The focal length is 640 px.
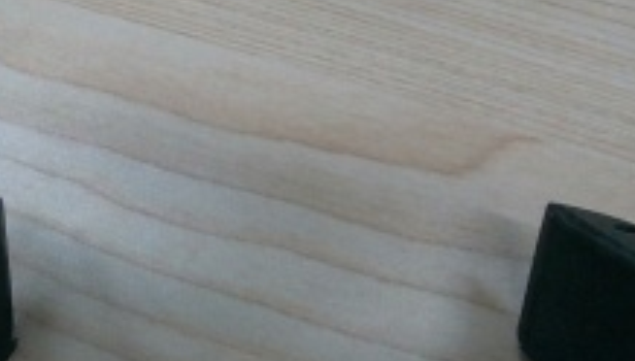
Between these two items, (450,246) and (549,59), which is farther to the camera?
(549,59)

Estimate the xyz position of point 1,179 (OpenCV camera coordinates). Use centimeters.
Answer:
(-5.8, 0.0, 10.9)

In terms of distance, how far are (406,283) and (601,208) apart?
4.2 cm

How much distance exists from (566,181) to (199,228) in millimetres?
70

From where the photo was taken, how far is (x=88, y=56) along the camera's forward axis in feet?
0.414

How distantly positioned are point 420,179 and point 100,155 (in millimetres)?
61

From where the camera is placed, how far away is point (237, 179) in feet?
0.387

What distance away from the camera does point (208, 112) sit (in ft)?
0.408

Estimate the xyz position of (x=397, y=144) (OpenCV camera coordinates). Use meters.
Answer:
(0.015, -0.007, 0.128)

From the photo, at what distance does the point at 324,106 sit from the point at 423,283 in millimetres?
40

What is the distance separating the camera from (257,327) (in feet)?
0.344

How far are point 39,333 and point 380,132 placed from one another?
7.4 centimetres

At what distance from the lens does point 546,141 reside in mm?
134

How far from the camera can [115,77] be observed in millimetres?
125

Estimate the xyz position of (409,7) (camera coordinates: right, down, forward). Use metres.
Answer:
(0.019, -0.038, 0.147)

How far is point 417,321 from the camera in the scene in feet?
0.363

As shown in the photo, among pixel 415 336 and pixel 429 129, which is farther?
pixel 429 129

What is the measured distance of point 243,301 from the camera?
0.350 feet

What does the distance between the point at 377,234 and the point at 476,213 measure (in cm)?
1.9

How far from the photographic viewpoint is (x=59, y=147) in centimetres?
11.5

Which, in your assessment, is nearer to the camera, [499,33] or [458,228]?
[458,228]
